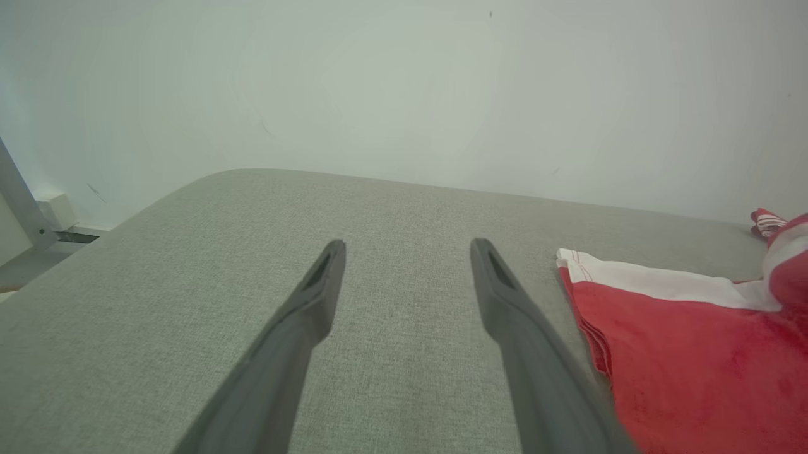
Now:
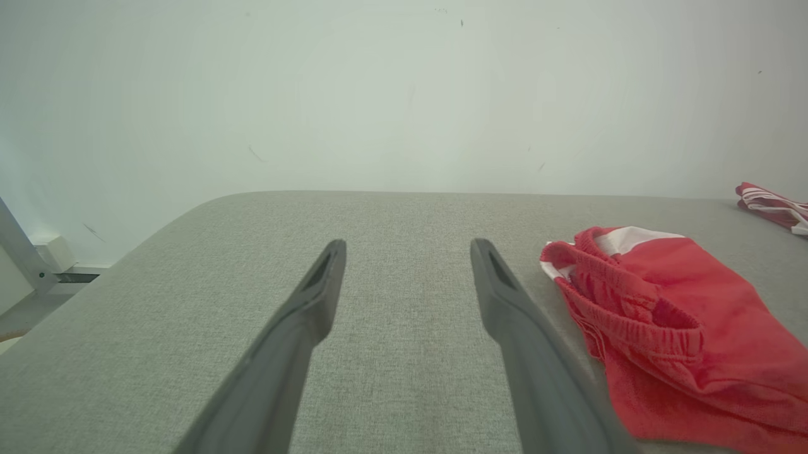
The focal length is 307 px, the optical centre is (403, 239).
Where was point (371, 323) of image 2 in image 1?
[373, 313]
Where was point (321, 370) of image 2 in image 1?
[318, 357]
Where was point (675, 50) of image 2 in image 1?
[705, 66]
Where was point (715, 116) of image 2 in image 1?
[737, 138]
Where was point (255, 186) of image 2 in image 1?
[264, 162]
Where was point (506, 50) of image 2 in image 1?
[534, 48]
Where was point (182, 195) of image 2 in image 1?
[188, 164]
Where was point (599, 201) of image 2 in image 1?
[612, 212]
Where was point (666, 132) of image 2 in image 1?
[687, 149]
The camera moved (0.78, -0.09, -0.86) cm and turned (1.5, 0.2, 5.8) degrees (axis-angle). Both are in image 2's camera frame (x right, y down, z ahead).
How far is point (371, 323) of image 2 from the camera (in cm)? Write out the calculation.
Same point in image 1: (373, 313)
Lens distortion: small
Corrected for the turn = (373, 313) rotated by (-1.5, -0.2, -5.8) degrees = (380, 324)
Shift in x = 380 - 371 = 9 px, too small to triangulate
Estimated depth ≈ 25.0 cm
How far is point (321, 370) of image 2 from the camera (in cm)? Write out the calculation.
Same point in image 1: (318, 357)
Lens distortion: small
Corrected for the turn = (318, 357) rotated by (-1.5, -0.2, -5.8) degrees = (329, 375)
Shift in x = 329 - 321 = 8 px, too small to triangulate
Estimated depth ≈ 21.6 cm
